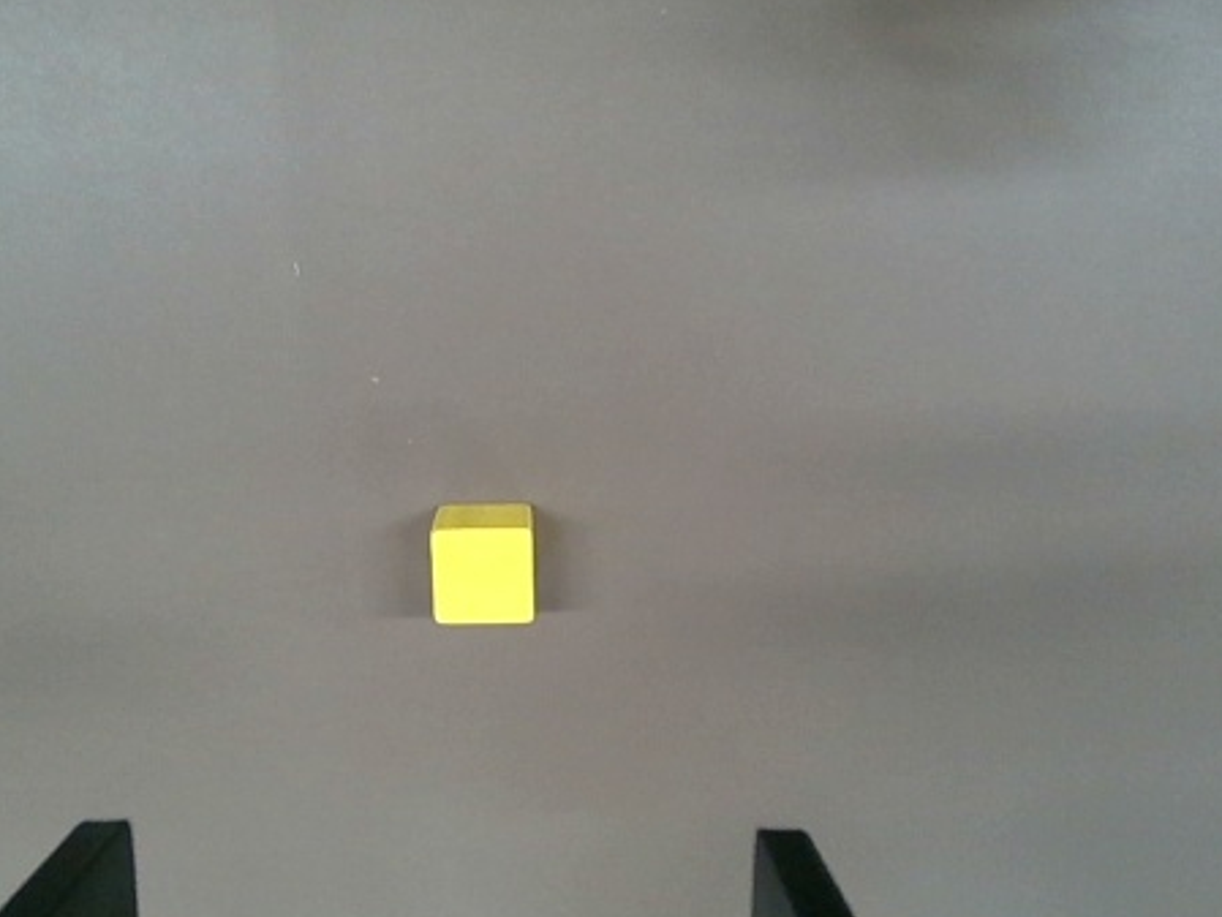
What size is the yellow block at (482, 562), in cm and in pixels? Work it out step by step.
Actual size: about 6.1 cm
Opposite edges: (480, 506), (485, 625)
Size in pixels = sqrt((485 - 480)^2 + (625 - 506)^2) = 119 px
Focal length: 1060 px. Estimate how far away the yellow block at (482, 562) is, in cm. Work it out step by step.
Distance = focal length * actual size / size in pixels = 1060 * 6.1 / 119 = 54.3 cm
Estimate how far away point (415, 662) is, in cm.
58.4
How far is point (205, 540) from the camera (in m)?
0.57
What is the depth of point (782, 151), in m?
0.52
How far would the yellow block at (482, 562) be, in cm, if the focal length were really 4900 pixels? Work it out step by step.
Distance = focal length * actual size / size in pixels = 4900 * 6.1 / 119 = 251.2 cm
